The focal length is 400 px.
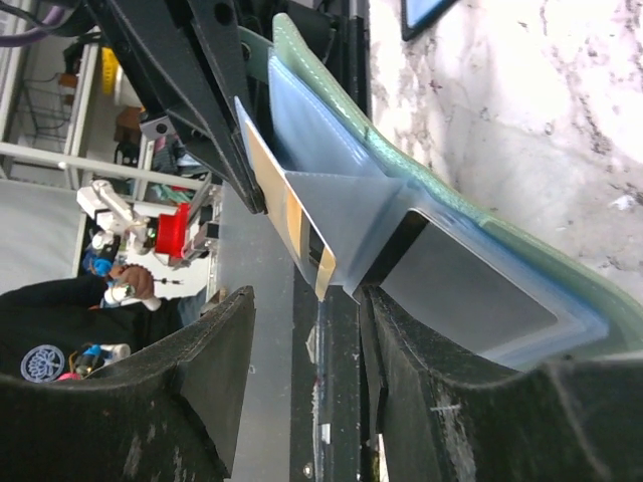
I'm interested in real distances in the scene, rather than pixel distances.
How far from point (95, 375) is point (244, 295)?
0.063 meters

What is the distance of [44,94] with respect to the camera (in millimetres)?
1955

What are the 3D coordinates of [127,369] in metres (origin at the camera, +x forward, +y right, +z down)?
(0.076, -0.038, 0.024)

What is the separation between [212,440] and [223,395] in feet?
0.040

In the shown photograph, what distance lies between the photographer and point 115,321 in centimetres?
105.3

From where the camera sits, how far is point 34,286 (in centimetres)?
106.5

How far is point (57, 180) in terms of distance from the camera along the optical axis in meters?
2.102

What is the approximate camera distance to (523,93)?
0.683 feet

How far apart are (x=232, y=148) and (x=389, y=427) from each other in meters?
0.121

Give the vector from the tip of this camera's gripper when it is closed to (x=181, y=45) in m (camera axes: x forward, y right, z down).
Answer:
(0.011, -0.053, -0.101)

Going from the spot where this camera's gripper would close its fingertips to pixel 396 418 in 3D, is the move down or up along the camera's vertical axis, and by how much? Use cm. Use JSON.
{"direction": "down", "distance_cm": 1.9}

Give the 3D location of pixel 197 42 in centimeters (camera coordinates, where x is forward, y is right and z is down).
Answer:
(16.5, -5.4, -8.5)

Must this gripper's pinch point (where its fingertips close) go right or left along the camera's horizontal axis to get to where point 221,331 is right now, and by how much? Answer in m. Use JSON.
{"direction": "left", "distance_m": 0.021}

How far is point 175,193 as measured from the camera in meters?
2.145

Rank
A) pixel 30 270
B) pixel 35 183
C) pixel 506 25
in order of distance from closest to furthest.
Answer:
pixel 506 25, pixel 35 183, pixel 30 270

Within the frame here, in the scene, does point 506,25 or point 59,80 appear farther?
point 59,80

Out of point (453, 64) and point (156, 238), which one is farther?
point (156, 238)

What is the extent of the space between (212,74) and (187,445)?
0.145 metres

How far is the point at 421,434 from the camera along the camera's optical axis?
6.4 cm

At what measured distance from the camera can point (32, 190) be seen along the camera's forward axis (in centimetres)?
229.3

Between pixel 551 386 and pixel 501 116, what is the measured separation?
0.722ft

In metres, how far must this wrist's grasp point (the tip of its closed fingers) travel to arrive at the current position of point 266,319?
0.371

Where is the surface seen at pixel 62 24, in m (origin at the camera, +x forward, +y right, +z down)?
(0.198, -0.134, -0.112)

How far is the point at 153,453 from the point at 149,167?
7.110 ft

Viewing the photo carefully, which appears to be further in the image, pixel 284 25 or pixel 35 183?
pixel 35 183

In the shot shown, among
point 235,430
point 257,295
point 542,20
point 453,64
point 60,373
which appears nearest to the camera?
point 235,430

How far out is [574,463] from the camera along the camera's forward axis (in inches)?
1.19
